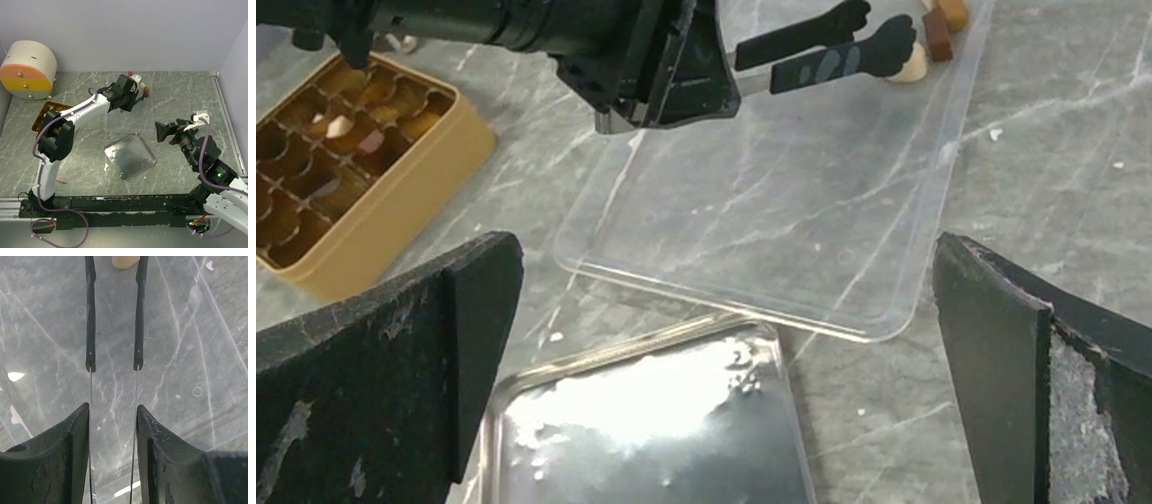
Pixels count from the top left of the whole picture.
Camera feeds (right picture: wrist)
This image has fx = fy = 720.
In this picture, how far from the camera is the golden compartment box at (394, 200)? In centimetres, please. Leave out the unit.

52.8

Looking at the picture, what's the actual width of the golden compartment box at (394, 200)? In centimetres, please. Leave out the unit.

18.3

